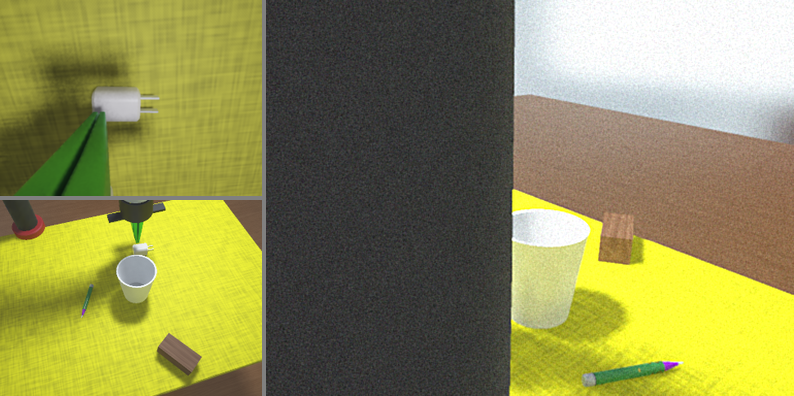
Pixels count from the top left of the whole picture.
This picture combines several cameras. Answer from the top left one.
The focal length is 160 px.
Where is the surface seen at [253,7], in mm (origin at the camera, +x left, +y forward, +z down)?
(-102, 130, -76)

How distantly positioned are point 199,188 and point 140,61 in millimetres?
172

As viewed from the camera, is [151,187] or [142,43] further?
[151,187]

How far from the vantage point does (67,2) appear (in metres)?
0.123

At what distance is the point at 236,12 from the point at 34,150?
0.232 meters

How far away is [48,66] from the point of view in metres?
0.139

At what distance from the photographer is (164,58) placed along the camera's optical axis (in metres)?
0.141

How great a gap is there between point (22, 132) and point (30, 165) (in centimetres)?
4.1

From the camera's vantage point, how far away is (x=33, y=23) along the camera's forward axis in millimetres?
127

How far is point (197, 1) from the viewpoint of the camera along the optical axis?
0.418 ft

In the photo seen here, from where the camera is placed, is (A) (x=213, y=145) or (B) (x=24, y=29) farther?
(A) (x=213, y=145)

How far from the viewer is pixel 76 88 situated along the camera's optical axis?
0.146 metres

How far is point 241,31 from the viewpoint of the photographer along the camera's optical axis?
5.36 inches

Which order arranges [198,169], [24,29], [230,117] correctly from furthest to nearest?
[198,169] > [230,117] > [24,29]

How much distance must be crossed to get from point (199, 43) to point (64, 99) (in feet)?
0.440

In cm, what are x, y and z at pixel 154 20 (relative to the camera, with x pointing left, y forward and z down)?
(-1.9, 13.0, -6.5)

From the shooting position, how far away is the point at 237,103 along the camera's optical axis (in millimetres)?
158
